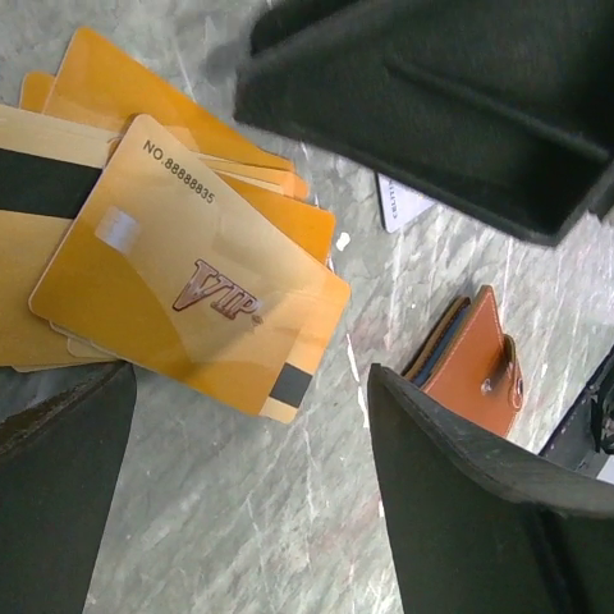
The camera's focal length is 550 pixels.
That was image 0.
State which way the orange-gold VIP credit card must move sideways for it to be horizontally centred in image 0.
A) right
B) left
A
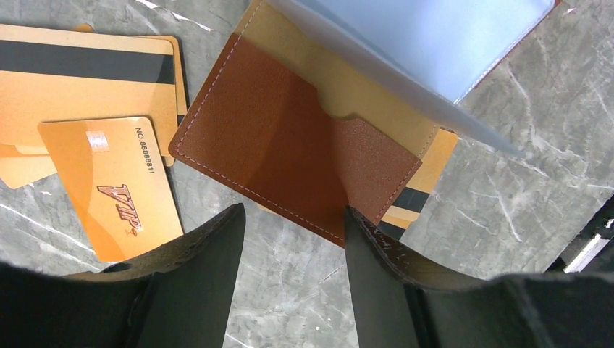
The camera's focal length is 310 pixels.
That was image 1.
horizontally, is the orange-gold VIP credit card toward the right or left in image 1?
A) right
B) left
B
